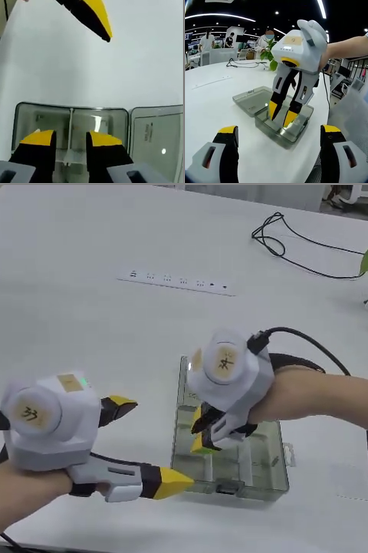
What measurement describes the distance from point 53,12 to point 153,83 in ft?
0.692

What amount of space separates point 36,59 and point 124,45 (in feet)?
0.458

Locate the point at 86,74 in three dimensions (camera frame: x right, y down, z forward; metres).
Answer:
(-0.007, -0.023, 0.188)

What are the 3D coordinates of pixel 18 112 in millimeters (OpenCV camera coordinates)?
(-72, 24, 122)

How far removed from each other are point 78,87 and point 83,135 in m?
0.065

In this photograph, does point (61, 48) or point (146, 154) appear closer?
point (146, 154)

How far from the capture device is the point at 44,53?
0.188 metres

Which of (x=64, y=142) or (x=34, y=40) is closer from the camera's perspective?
(x=64, y=142)

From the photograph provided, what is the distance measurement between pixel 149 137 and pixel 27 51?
21.1 centimetres

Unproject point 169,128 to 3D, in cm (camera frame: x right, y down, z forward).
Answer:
(10.4, 5.2, 15.6)

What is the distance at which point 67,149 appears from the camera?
16.0cm

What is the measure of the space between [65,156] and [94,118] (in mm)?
61

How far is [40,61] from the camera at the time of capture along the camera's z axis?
0.606 ft

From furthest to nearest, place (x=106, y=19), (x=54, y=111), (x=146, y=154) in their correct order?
(x=54, y=111)
(x=146, y=154)
(x=106, y=19)

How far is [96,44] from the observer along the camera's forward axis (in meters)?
0.201

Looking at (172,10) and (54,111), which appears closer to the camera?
(54,111)

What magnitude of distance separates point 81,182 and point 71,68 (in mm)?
158

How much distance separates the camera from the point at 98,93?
0.183 m

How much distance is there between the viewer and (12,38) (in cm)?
18.9

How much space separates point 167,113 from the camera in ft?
0.520

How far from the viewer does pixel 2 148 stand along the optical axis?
149mm

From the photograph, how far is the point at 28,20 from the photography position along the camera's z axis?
0.200 metres

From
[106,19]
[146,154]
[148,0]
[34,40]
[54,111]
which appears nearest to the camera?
[106,19]
